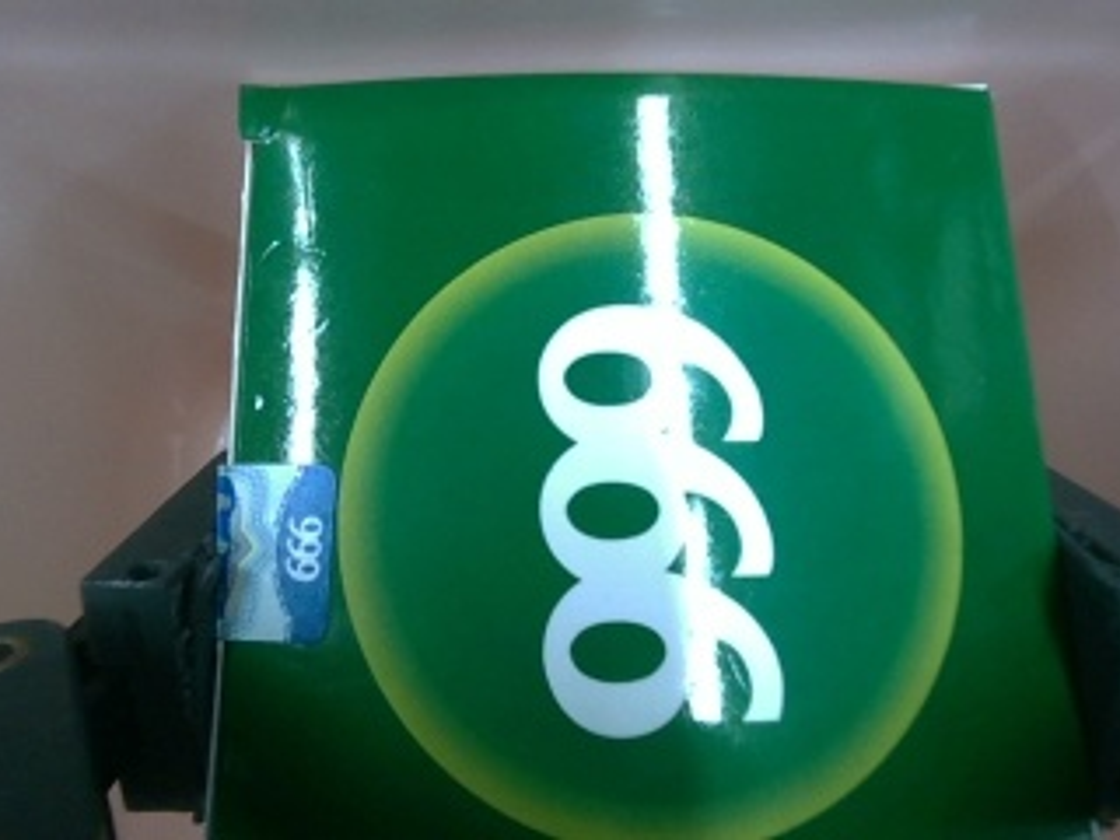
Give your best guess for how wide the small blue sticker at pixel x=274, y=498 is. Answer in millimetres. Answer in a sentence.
The estimated width of the small blue sticker at pixel x=274, y=498 is 10 millimetres.

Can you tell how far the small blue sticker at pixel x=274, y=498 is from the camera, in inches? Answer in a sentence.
Looking through the camera, the small blue sticker at pixel x=274, y=498 is about 2.8 inches away.

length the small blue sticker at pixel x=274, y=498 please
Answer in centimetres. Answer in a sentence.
The object referred to as the small blue sticker at pixel x=274, y=498 is roughly 1.6 centimetres long.

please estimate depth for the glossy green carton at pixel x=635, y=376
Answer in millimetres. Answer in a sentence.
The depth of the glossy green carton at pixel x=635, y=376 is 74 millimetres.

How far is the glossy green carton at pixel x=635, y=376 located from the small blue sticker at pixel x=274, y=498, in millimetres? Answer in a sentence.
The glossy green carton at pixel x=635, y=376 and the small blue sticker at pixel x=274, y=498 are 36 millimetres apart.

